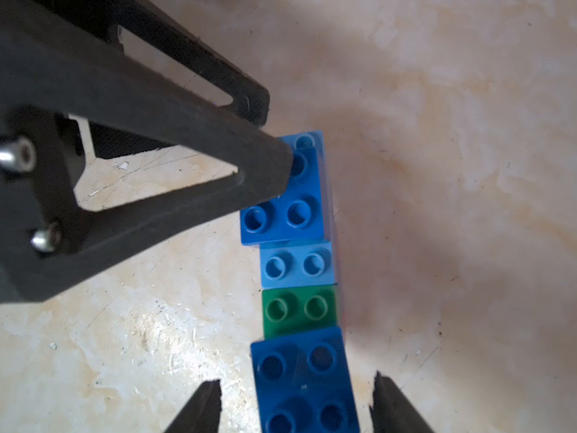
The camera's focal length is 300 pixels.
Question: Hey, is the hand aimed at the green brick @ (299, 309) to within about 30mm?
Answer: yes

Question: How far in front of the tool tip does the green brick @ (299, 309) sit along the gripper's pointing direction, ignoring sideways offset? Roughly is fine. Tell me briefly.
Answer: Still 25mm.

